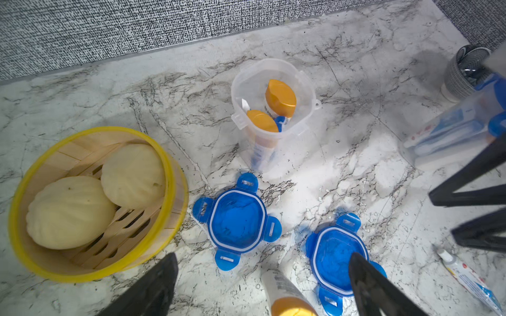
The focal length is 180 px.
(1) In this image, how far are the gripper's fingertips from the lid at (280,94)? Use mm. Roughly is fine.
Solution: About 151 millimetres.
